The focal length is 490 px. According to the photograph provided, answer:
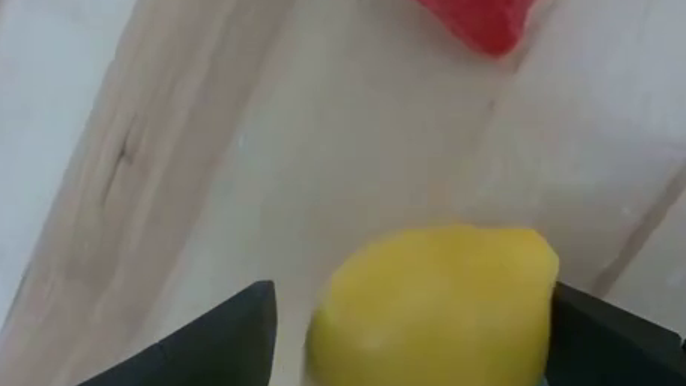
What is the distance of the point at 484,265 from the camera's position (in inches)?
3.56

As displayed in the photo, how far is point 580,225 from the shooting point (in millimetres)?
107

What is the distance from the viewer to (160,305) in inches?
5.18

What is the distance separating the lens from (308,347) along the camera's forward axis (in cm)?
9.2

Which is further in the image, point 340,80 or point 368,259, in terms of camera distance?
point 340,80

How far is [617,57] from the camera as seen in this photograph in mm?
102

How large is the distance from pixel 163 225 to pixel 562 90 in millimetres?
103

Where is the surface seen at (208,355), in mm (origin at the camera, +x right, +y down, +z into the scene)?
(-20, 24, 70)

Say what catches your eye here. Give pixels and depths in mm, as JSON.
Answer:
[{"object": "lemon", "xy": [429, 338], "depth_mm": 83}]

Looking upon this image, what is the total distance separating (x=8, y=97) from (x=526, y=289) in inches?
5.58

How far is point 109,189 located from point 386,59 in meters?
0.081

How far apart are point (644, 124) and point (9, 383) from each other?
186 mm

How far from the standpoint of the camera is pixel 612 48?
10.2 cm

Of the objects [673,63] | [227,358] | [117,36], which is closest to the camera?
[227,358]

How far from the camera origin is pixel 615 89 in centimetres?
10.3

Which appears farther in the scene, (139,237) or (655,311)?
(139,237)

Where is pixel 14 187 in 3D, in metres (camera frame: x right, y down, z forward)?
(-0.092, -0.001, 0.138)

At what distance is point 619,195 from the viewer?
0.105 metres
